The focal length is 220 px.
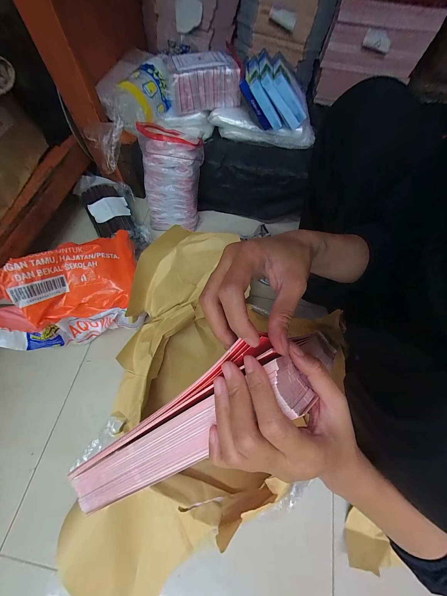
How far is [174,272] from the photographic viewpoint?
0.465 m

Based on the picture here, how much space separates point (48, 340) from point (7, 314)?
0.092 meters

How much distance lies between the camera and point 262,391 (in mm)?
130

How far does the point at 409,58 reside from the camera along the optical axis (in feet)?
2.208

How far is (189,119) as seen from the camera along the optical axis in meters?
0.578

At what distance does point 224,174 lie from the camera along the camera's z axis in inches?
23.29

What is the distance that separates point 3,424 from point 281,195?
34.31 inches

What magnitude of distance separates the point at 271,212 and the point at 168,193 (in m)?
0.305

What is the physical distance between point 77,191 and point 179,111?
399mm

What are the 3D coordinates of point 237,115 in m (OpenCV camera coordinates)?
(0.038, -0.475, 0.571)

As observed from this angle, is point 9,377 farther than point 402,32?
No

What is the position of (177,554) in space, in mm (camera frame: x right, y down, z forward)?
(-83, 460, 392)

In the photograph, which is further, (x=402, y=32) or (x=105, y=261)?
(x=402, y=32)

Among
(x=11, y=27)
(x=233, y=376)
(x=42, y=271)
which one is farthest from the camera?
(x=11, y=27)

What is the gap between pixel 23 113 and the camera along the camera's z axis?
1.720 feet

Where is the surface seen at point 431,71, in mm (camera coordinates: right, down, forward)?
(633, -689, 666)

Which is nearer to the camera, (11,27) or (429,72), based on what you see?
(11,27)

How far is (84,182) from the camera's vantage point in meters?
0.651

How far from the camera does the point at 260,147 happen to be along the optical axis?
0.604 m

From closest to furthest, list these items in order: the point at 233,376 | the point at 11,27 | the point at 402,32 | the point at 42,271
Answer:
the point at 233,376 → the point at 42,271 → the point at 11,27 → the point at 402,32

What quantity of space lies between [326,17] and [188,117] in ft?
1.688

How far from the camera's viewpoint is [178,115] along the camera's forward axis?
56.6 cm

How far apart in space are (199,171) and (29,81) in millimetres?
498
